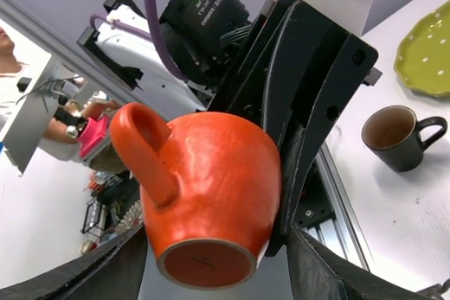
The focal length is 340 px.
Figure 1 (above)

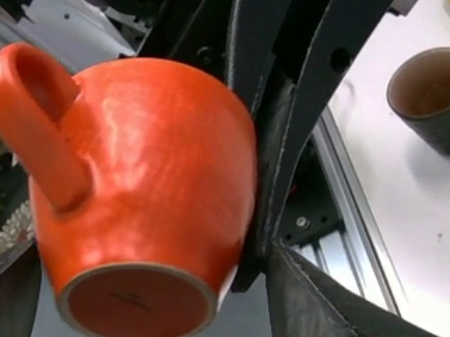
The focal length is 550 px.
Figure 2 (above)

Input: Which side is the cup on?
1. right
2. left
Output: 1
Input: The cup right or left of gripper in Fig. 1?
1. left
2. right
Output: 2
